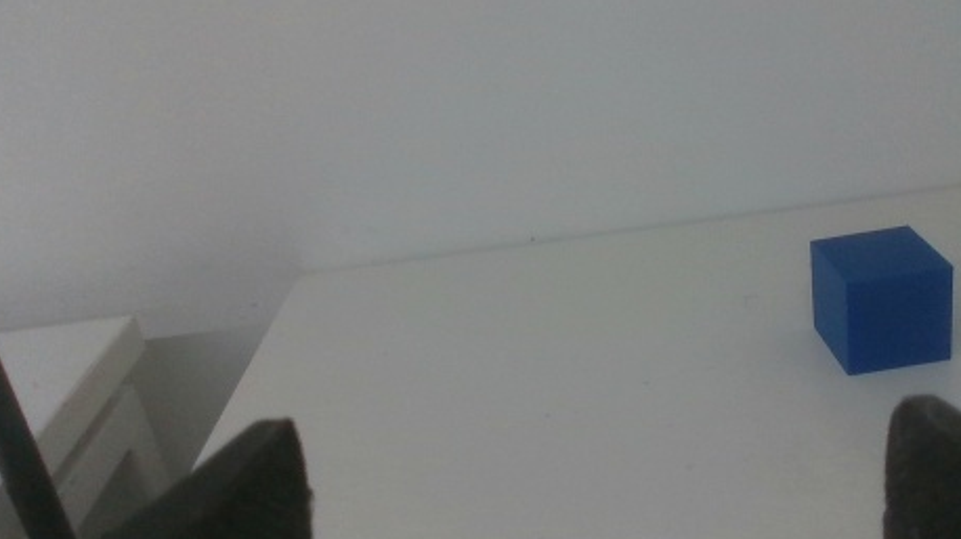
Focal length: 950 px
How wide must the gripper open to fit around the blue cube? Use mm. 66 mm
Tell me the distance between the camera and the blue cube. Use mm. 423 mm
